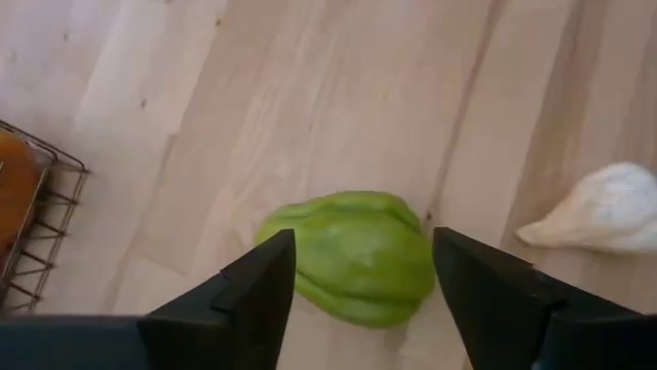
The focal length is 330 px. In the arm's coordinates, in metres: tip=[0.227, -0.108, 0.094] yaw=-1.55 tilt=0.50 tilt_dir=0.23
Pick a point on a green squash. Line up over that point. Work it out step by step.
Green squash: at (365, 273)
Where the gripper would land: (364, 242)
Gap right in the picture ≈ 0.000 m
Gap up in the picture ≈ -0.014 m
Picture right, in the arm's axes = (cos(yaw), sin(yaw)) = (cos(-1.55), sin(-1.55)) = (0.021, -1.000)
Picture up, in the arm's axes = (-sin(yaw), cos(yaw)) = (1.000, 0.021)
Move = gap right × picture right + gap up × picture up = 0.000 × (0.021, -1.000) + (-0.014) × (1.000, 0.021) = (-0.014, 0.000) m
Goal = tip + move = (0.227, -0.108) + (-0.014, 0.000) = (0.213, -0.108) m
Distance to move = √((-0.014)² + 0.000²) = 0.014 m
Already lined up (within 0.02 m)? 0.014 < 0.02, so yes
